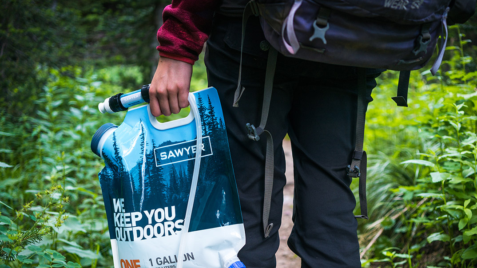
wondering how long the blue bottle cap at pixel (99, 137) is
(A) 3.3 cm
(B) 6.9 cm
(C) 14.4 cm
(D) 30.1 cm
(B)
